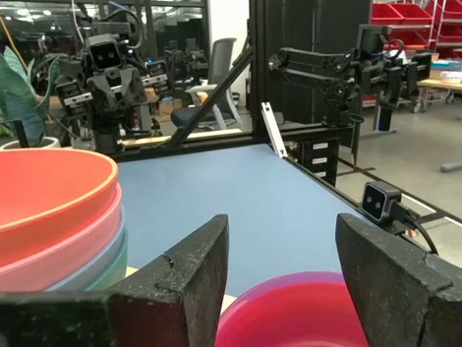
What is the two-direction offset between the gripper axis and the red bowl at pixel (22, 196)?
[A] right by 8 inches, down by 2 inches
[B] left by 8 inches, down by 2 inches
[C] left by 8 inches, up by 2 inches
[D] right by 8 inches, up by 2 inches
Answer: [B]
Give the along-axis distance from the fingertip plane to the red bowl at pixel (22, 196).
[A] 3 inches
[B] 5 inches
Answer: [B]
